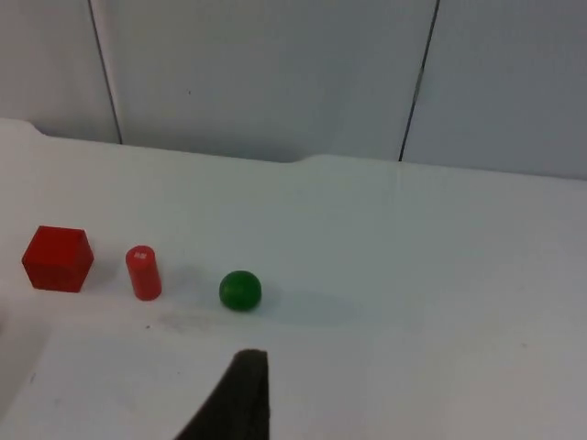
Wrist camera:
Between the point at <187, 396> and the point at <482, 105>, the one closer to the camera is the point at <187, 396>.
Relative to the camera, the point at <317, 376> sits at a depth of 54.0 cm.
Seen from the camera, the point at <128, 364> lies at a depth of 54.2 cm.
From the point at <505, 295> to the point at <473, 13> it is 31.0 cm.
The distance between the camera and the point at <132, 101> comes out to 74.8 cm.
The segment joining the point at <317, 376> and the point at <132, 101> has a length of 44.6 cm.
